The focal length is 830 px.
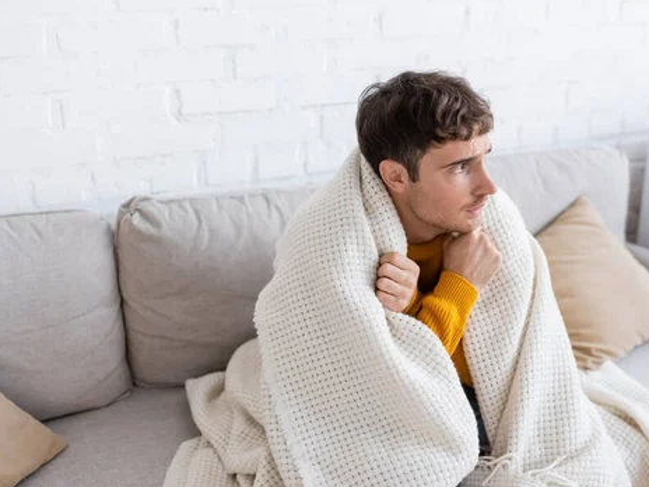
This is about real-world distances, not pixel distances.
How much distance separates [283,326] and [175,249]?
0.45 m

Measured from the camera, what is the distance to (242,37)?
6.56 feet

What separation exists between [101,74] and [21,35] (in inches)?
7.2

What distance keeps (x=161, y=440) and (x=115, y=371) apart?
217mm

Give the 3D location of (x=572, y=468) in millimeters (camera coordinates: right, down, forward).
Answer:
(441, 399, 1457)

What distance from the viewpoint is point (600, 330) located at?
1904 millimetres

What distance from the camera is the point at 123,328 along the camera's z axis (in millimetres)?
1832

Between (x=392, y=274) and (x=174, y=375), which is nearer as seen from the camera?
(x=392, y=274)

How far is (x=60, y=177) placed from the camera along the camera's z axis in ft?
6.31

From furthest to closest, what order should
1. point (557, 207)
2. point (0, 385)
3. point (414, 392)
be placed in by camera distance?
point (557, 207), point (0, 385), point (414, 392)

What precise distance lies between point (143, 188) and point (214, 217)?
0.27 meters

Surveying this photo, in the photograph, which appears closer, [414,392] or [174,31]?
[414,392]

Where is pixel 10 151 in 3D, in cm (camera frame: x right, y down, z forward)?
(-69, -20, 186)

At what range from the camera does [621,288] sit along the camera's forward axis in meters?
2.00

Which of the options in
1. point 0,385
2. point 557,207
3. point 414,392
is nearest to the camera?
point 414,392

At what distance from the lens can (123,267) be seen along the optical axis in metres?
1.81

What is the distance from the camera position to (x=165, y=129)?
199 cm

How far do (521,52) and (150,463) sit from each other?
1.53 meters

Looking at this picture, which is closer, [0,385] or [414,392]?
[414,392]

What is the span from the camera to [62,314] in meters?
1.71

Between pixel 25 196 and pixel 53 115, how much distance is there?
20 centimetres

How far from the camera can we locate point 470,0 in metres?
2.24

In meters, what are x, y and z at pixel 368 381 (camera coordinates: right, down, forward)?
(0.07, 0.23, 1.39)
